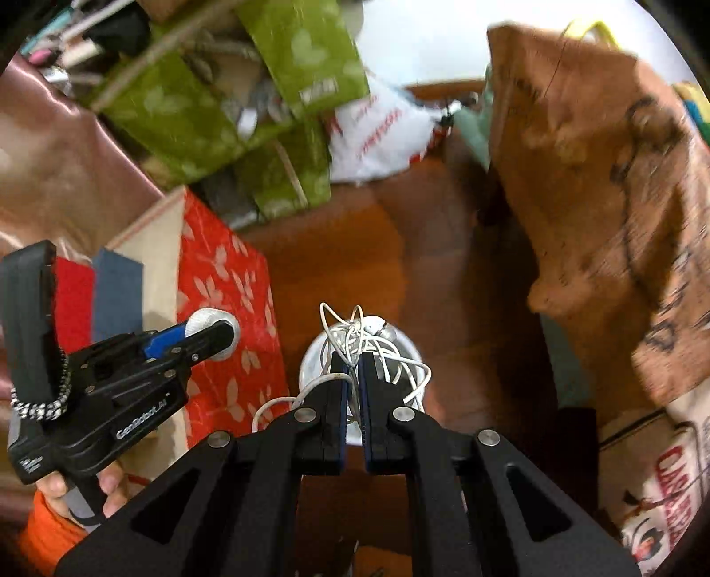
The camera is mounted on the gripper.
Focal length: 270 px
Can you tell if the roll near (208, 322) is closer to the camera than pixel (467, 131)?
Yes
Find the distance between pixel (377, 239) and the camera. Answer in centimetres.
Approximately 65.3 centimetres
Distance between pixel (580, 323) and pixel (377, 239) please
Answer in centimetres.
Approximately 50.9 centimetres
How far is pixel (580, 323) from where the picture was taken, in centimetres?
Approximately 19.7 centimetres
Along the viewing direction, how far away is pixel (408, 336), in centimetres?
Approximately 56.3 centimetres
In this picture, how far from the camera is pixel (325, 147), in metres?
Approximately 0.661 metres
